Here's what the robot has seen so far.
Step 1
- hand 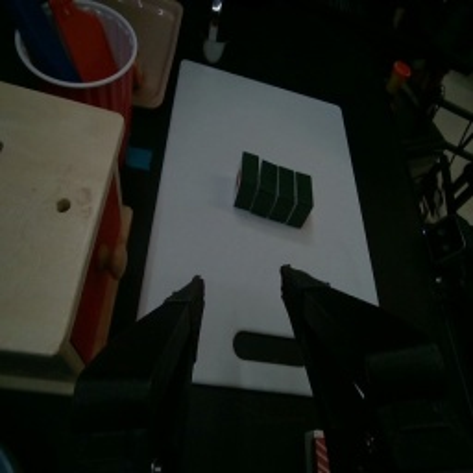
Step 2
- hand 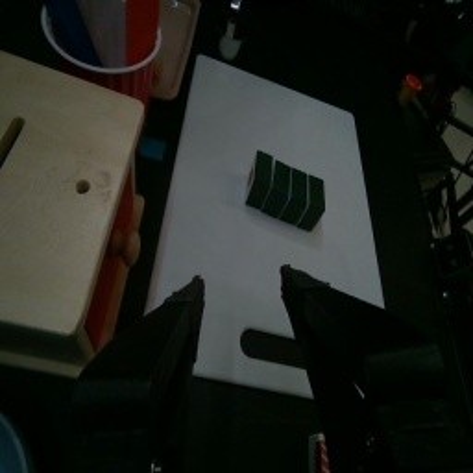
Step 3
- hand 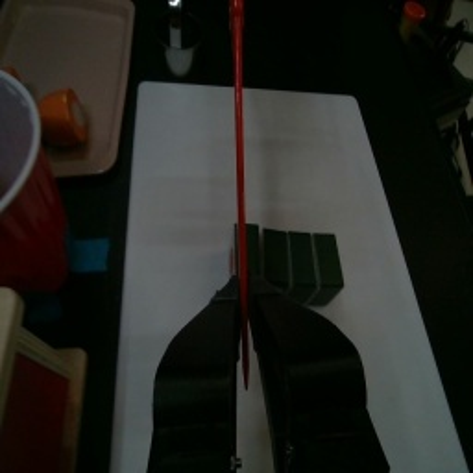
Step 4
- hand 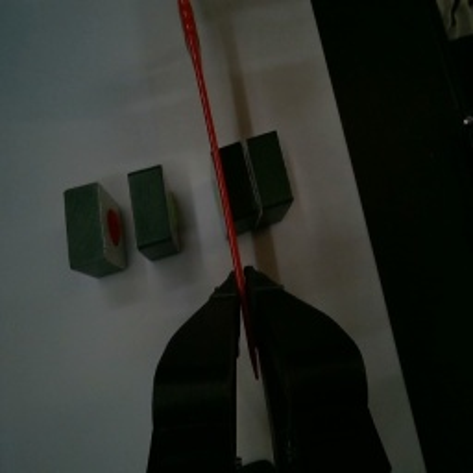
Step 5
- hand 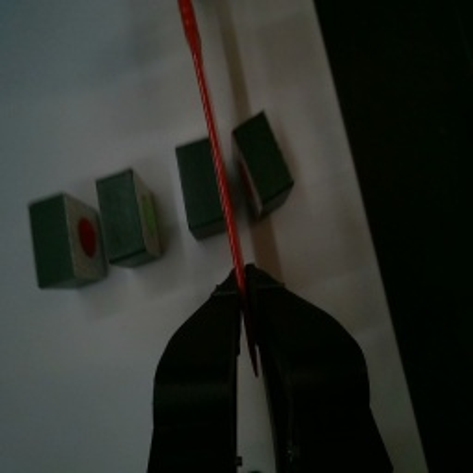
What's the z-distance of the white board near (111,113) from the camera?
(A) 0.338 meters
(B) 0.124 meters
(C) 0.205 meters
C
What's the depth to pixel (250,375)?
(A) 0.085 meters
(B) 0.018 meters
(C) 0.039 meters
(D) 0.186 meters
D
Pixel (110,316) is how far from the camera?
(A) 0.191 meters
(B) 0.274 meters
A
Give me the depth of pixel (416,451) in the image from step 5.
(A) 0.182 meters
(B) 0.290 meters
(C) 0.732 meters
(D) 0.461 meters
A
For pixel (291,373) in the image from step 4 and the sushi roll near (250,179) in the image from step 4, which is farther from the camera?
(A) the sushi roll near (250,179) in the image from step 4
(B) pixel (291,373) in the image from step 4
A
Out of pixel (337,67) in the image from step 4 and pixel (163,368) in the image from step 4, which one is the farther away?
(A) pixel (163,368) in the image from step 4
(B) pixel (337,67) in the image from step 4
B
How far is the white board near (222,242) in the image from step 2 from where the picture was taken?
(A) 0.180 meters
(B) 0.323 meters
B
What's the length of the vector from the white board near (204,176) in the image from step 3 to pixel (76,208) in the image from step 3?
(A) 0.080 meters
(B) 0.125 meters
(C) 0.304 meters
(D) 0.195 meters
B
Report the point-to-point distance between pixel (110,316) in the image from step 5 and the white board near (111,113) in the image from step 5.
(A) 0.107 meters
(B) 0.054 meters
A
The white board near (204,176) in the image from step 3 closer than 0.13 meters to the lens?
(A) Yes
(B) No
B
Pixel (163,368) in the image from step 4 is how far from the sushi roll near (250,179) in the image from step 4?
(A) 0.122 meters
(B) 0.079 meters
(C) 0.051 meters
A
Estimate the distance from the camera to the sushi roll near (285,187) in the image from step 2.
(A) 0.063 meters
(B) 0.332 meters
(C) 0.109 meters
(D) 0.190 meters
B
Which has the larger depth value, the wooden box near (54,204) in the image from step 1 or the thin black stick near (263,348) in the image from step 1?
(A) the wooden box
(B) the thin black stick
B
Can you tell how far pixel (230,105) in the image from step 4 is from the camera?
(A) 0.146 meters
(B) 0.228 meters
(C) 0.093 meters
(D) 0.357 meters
B
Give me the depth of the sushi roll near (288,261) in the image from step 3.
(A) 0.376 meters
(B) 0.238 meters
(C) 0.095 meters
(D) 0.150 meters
B
